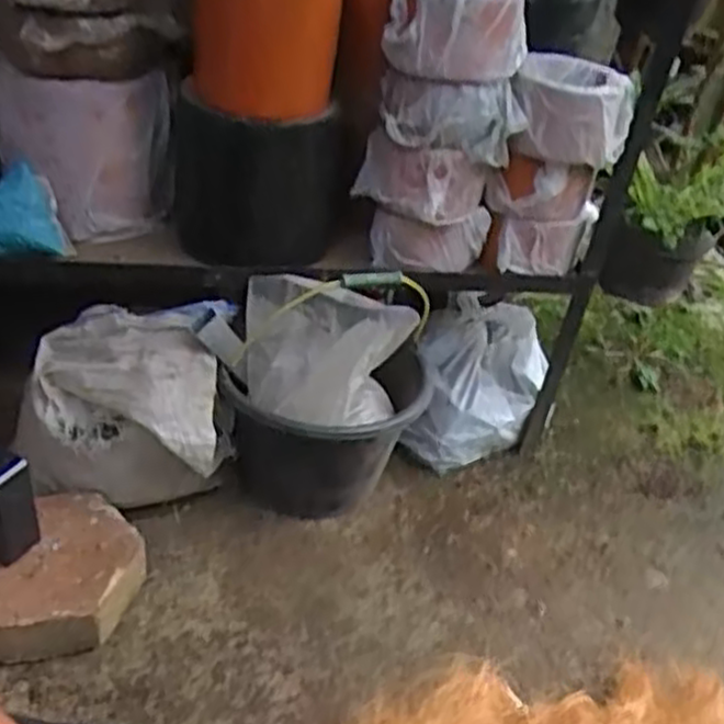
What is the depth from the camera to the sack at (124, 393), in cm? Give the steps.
Edges: (18, 415), (231, 415)
True size parallel to the image plane ≈ 26.9 cm
Size in pixels = 231 − 18 = 213 px
Focal length ≈ 830 px
Distance = focal length × true size / size in pixels = 830 × 26.9 / 213 = 104.8 cm
